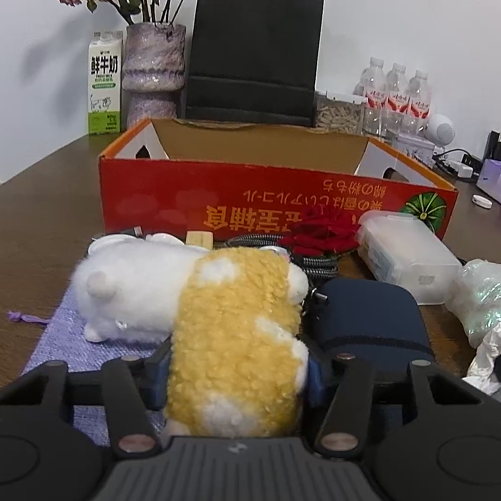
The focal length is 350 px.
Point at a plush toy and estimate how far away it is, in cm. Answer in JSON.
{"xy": [237, 366], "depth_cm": 10.9}
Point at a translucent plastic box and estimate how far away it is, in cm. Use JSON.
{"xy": [400, 250], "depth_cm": 23.8}
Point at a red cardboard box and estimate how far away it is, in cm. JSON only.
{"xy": [176, 177], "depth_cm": 25.8}
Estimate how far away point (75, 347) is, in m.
0.170
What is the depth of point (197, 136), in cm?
45.7
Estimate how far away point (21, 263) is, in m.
0.243
